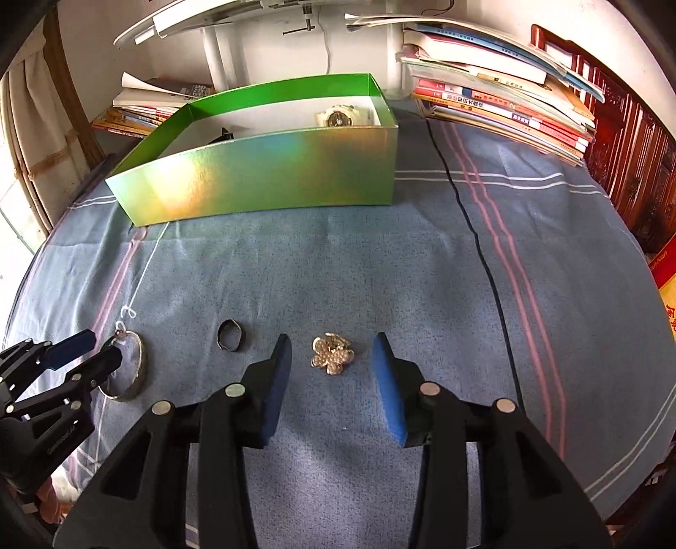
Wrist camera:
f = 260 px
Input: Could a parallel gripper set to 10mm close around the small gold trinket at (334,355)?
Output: No.
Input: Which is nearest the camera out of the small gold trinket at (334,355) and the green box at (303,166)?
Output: The small gold trinket.
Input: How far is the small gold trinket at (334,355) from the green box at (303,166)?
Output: 13.2cm.
